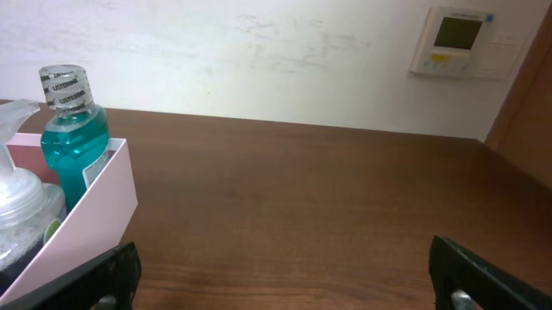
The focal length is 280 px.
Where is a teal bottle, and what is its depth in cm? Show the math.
Position in the image: (75, 137)
Edge pixels: (41, 139), (108, 137)
Span in pixels = √((108 − 41)² + (139 − 137)²) = 67 px
Actual span ≈ 5.7 cm
Depth = focal length × actual span / span in pixels = 280 × 5.7 / 67 = 23.8 cm
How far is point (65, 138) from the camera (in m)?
0.23
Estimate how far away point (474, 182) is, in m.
0.50
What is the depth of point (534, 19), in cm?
53.8
